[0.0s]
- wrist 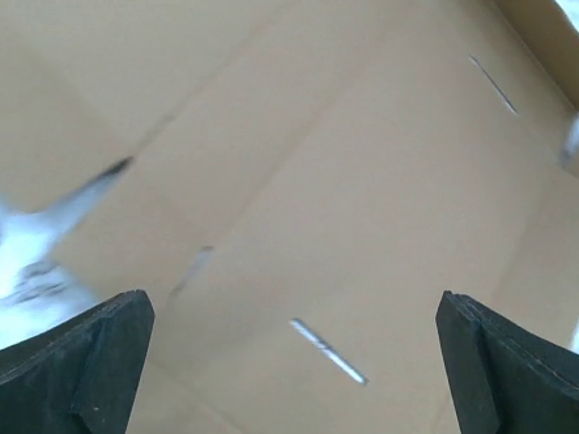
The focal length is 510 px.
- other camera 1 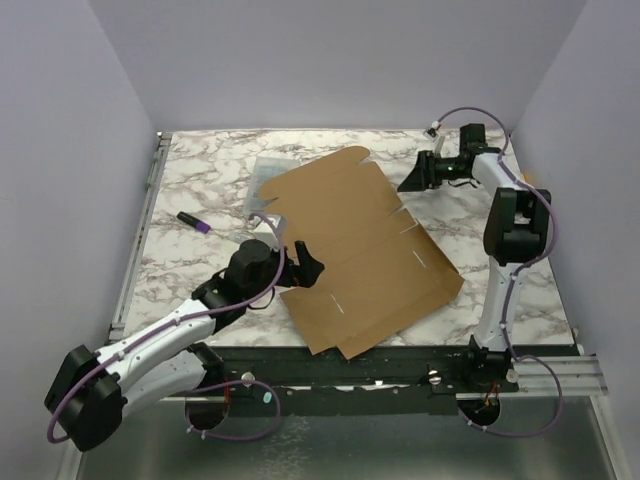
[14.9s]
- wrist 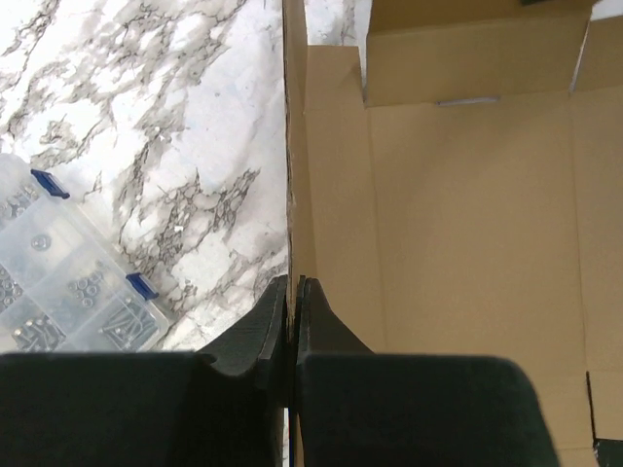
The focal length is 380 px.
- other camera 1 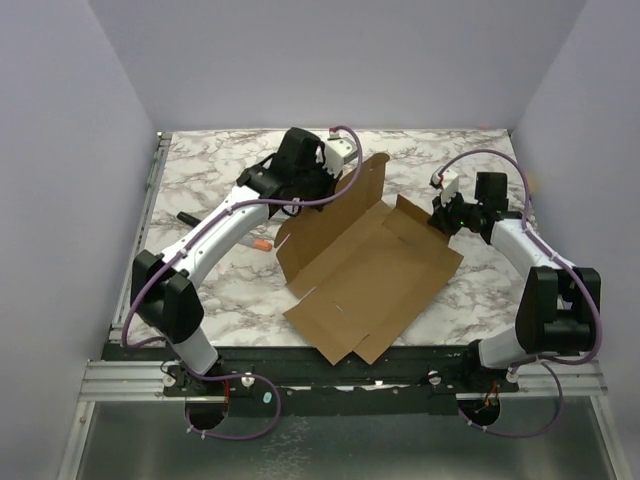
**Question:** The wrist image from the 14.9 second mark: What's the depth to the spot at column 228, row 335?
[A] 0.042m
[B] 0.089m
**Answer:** B

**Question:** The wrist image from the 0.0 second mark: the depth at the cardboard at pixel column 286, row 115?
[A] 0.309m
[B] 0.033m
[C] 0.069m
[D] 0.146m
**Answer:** A

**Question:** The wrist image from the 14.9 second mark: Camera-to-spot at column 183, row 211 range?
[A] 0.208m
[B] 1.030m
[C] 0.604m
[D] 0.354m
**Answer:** D

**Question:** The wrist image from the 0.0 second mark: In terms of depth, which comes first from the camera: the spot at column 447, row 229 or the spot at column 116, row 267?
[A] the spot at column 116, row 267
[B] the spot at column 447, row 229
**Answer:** A

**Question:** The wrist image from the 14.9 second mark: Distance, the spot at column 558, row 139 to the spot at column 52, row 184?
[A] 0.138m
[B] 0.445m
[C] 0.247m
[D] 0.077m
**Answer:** B

